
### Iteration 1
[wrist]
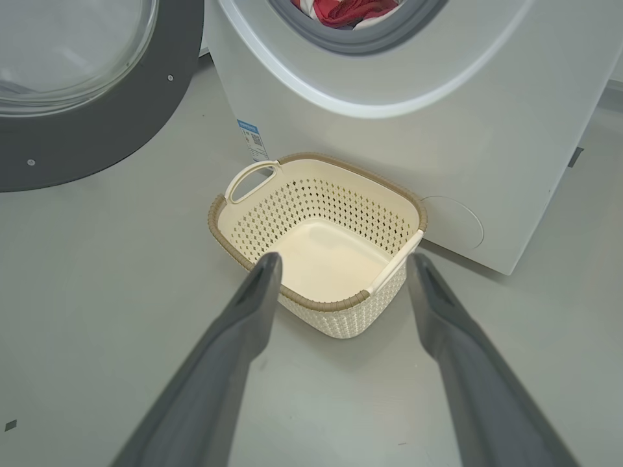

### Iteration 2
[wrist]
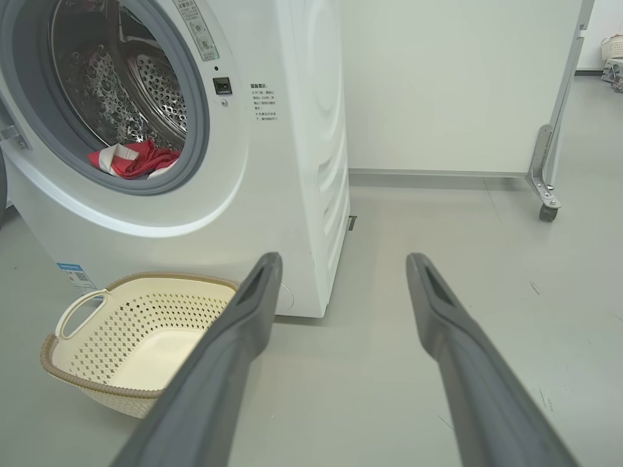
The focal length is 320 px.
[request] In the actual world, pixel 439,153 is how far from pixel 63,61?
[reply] 93.4 cm
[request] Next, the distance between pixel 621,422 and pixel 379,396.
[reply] 38.1 cm
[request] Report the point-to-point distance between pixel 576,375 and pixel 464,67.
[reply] 77.9 cm
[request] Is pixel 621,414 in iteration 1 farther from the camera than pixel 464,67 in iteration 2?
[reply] no
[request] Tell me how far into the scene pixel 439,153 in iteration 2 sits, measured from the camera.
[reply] 101.3 cm
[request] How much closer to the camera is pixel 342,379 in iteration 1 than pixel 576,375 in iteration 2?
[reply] 7.8 cm
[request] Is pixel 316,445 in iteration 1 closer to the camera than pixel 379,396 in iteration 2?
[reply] yes
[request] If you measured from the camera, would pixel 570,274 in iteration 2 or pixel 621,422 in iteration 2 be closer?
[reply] pixel 621,422 in iteration 2
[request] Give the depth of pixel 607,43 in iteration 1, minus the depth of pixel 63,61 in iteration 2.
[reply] -34.1 cm
